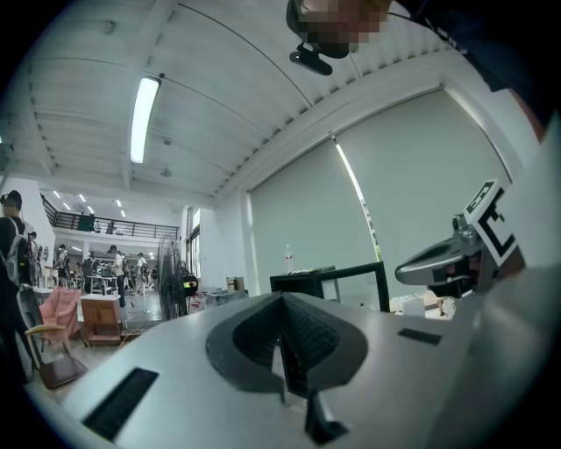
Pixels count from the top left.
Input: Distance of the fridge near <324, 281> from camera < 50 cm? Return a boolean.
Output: False
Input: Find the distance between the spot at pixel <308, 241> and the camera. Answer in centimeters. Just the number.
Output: 164.4
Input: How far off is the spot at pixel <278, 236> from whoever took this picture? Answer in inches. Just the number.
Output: 78.8
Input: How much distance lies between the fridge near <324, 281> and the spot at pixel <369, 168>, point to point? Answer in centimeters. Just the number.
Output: 129.3
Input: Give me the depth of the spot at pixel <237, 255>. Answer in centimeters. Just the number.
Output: 233.1
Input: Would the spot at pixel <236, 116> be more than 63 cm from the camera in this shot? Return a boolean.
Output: True
